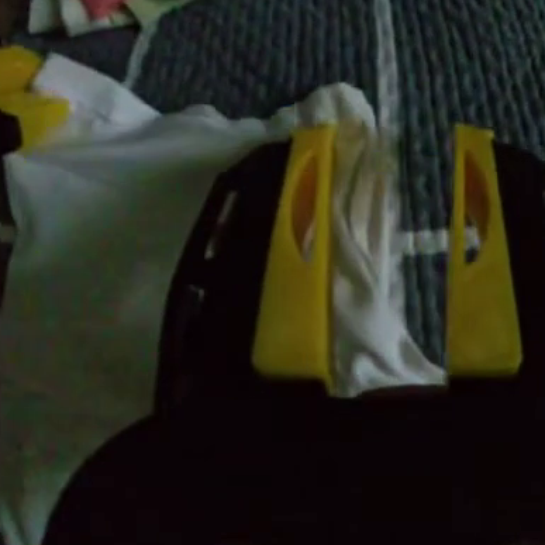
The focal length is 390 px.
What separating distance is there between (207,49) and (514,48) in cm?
23.9

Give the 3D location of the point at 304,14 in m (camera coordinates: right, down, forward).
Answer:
(0.014, -0.193, 0.261)

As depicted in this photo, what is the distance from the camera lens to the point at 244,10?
277mm

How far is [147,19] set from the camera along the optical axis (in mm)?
293

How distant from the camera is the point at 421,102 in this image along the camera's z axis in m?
0.228

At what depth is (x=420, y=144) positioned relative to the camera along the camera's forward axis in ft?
0.736

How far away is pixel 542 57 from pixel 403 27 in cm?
11.1

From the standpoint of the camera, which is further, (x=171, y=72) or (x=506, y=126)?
(x=171, y=72)

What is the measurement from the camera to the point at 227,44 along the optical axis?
0.274m

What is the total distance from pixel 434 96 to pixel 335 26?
0.318 ft

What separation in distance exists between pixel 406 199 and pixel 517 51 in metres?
0.145

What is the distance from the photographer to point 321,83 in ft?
0.812

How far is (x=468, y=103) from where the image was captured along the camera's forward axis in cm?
21.8

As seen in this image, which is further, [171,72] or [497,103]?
[171,72]

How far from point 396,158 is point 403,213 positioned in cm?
3.6

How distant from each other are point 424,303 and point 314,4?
0.238 meters

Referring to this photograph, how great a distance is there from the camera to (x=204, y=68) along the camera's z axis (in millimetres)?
275

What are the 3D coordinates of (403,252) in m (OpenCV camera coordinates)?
(0.074, -0.010, 0.220)

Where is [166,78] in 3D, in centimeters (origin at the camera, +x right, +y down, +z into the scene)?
(-8.9, -13.9, 28.2)

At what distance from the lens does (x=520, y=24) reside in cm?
21.3
